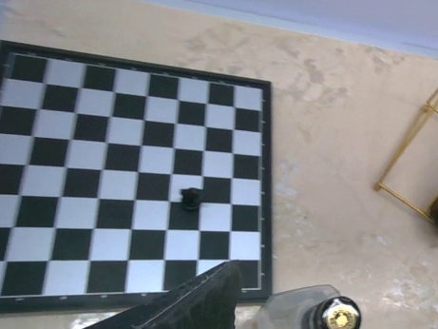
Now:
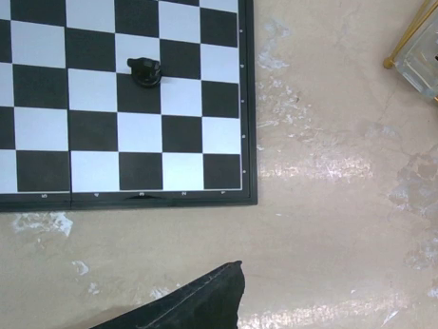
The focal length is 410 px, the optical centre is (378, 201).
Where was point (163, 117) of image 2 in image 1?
[201, 232]
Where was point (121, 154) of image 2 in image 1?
[166, 262]
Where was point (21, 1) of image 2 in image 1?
[110, 157]
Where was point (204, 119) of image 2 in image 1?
[232, 233]
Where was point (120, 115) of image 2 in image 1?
[169, 232]
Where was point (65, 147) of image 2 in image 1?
[125, 257]
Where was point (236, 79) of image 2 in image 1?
[257, 202]
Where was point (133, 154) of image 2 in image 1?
[175, 261]
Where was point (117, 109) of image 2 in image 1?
[167, 228]
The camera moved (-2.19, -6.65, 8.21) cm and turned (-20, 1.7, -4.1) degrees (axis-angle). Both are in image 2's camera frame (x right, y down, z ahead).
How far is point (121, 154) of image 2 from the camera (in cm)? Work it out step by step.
Same point in image 1: (166, 262)
Lens distortion: small
With the camera's turn undone = (166, 262) rotated by (20, -1.7, 4.1) degrees = (148, 101)
Shift in y = 101 − 154 = -53 px
Pixels from centre = 101 − 201 = -100 px
Depth = (focal length × move down − pixels from centre × move ahead) ÷ shift = (410 × (-6.65) − (-100) × 8.21) ÷ (-53) = (-2726.5 − (-821)) ÷ (-53) = -1905.5 ÷ (-53) = 36.0 cm
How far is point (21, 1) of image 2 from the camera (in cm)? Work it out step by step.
Same point in image 1: (110, 157)
Lens distortion: too large to triangulate
Depth by eye ≈ 33.5 cm
